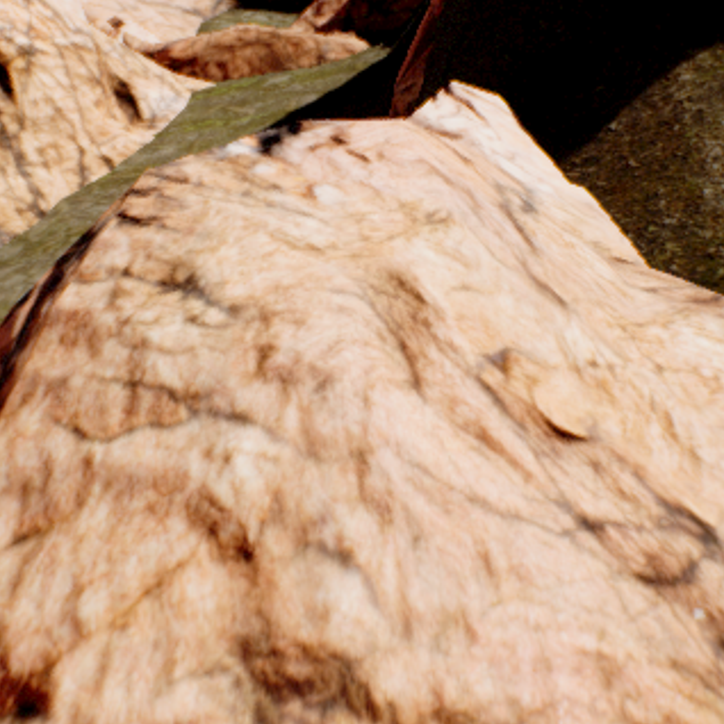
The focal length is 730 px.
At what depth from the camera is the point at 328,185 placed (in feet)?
11.7

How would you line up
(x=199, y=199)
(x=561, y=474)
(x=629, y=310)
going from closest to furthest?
(x=561, y=474) < (x=199, y=199) < (x=629, y=310)

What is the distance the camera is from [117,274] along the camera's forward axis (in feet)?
9.94

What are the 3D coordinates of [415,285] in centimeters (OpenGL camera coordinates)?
(22, 34, -302)

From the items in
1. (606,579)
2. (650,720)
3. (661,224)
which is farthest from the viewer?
(661,224)

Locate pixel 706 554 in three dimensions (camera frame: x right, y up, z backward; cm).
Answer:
(130, -70, -285)

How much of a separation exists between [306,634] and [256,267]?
139cm

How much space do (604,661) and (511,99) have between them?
5649 millimetres

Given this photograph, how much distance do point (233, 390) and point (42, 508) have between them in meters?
0.72

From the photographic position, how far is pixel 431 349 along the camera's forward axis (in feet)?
9.33

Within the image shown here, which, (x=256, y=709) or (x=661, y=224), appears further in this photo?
(x=661, y=224)

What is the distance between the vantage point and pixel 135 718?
2.18m

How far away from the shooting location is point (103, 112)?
1845cm

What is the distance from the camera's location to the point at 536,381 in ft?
10.2

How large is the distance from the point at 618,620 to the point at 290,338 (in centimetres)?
146

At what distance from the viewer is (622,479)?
9.70 feet

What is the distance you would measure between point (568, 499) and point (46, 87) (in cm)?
1776

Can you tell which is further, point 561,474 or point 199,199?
point 199,199

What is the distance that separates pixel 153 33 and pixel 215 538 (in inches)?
1120

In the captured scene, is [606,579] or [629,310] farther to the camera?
[629,310]

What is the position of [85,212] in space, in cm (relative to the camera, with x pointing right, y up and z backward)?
(-621, 344, -1618)

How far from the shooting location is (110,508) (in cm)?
247

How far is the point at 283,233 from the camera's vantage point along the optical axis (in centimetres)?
313
